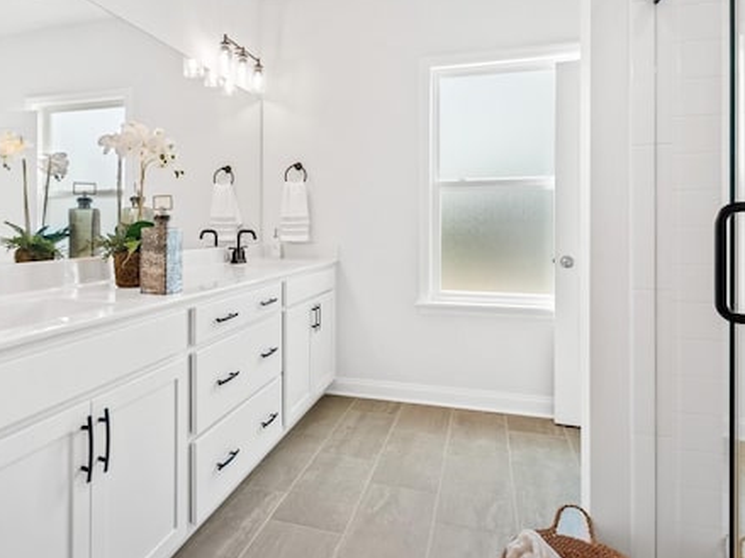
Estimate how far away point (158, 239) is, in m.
1.753
